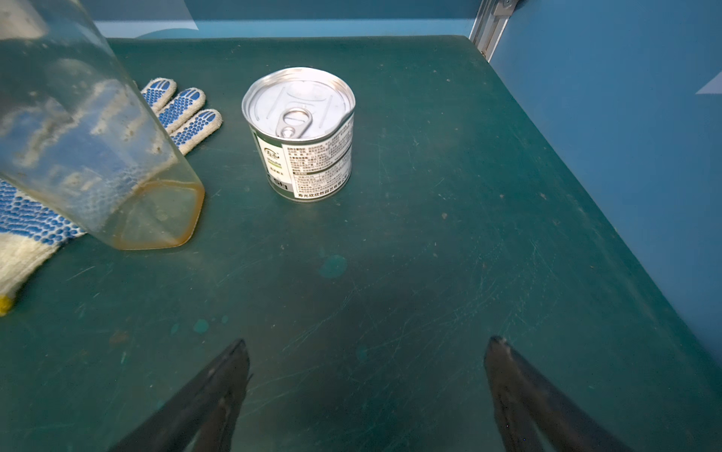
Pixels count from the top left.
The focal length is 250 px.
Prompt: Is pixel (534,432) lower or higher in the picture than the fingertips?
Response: Lower.

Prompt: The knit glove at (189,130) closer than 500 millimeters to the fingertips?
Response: Yes.

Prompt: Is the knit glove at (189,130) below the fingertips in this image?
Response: No.

